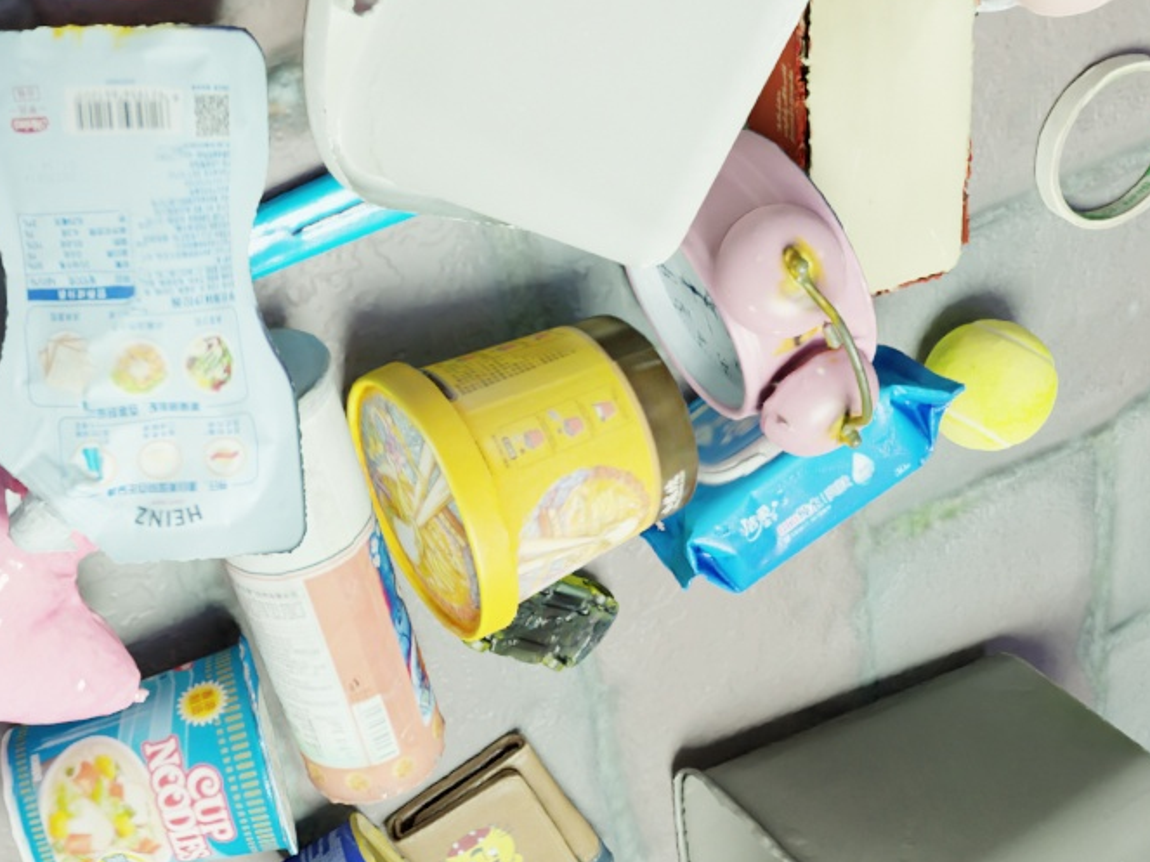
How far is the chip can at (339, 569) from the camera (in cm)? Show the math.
Edges: (271, 330), (414, 790)
True size across the view ≈ 20.7 cm
Apparent size = √((414 − 271)² + (790 − 330)²) = 482 px
Focal length ≈ 1590 px
Distance from the camera = focal length × true size ÷ apparent size = 1590 × 20.7 ÷ 482 = 68.3 cm
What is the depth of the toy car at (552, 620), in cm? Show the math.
Edges: (483, 652), (585, 570)
True size across the view ≈ 6.3 cm
Apparent size = √((585 − 483)² + (652 − 570)²) = 131 px
Distance from the camera = focal length × true size ÷ apparent size = 1590 × 6.3 ÷ 131 = 76.5 cm
